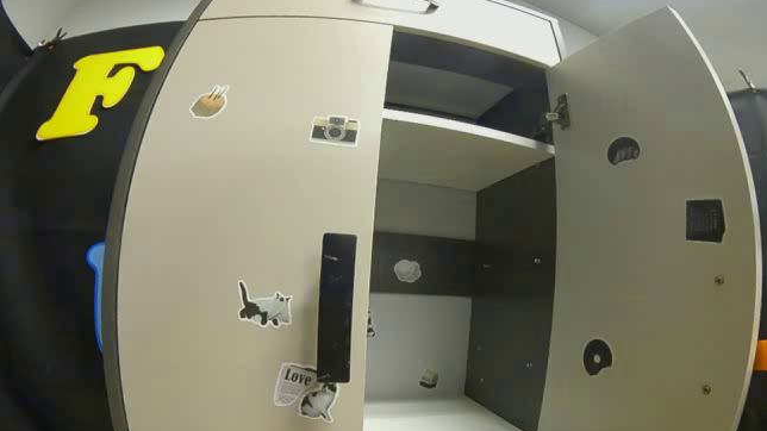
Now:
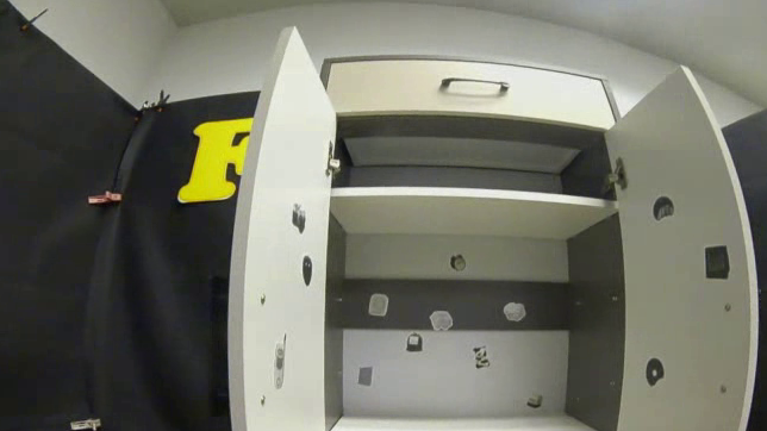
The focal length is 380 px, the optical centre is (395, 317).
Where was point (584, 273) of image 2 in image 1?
[496, 230]
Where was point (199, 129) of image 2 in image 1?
[81, 61]
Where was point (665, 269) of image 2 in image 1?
[622, 226]
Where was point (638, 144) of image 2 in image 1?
[595, 79]
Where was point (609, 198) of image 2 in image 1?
[543, 140]
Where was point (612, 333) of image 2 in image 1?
[533, 304]
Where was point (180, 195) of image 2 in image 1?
[39, 133]
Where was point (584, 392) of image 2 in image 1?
[490, 373]
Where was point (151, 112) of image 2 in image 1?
[43, 49]
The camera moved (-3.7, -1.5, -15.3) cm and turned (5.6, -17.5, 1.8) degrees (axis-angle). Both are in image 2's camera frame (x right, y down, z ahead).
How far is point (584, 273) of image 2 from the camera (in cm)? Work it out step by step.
Match in image 1: (496, 230)
Lens distortion: too large to triangulate
Depth ≈ 70.9 cm
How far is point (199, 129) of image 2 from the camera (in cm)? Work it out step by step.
Match in image 1: (81, 61)
Lens distortion: too large to triangulate
Depth ≈ 92.2 cm
